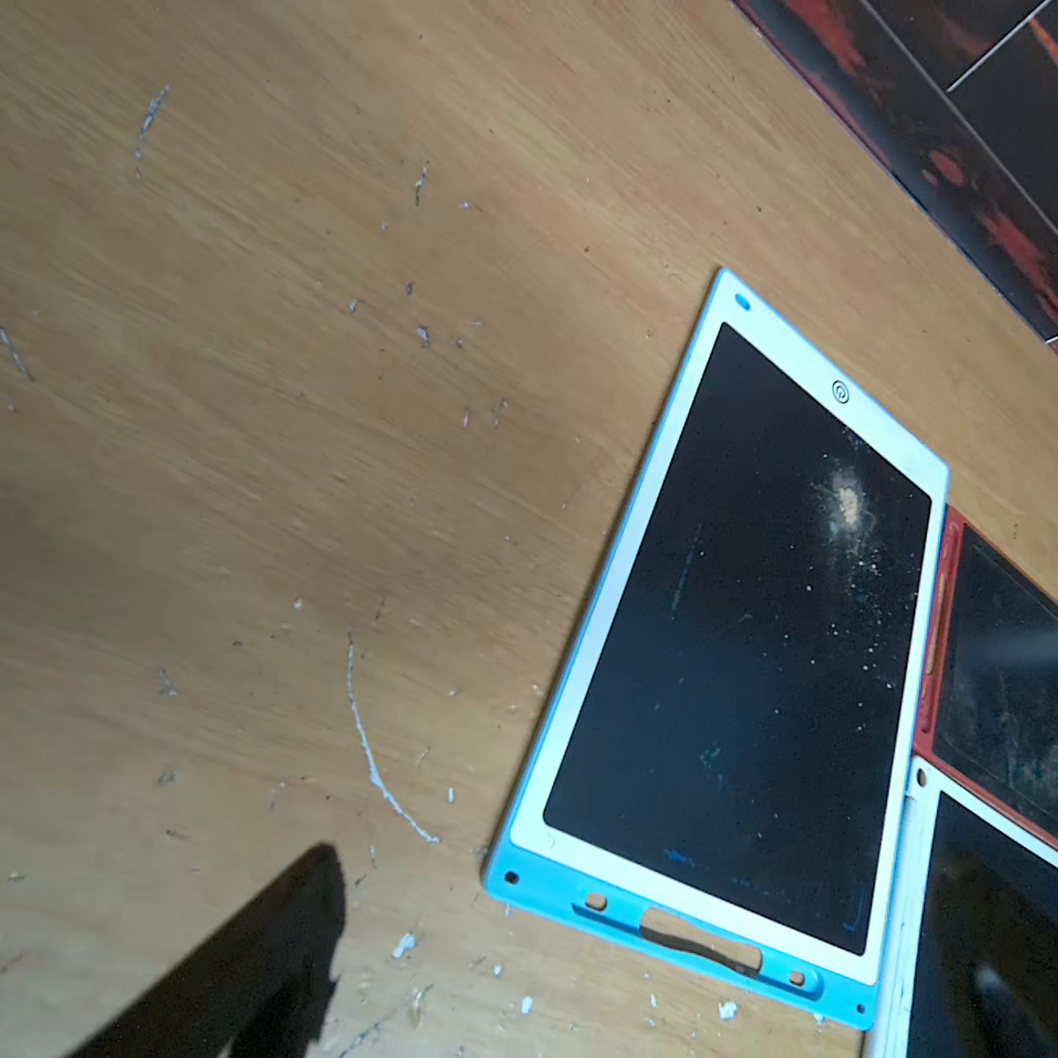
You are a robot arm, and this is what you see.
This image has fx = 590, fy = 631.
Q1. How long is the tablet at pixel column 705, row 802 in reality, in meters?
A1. 0.287

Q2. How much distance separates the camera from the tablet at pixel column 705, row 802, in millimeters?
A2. 241

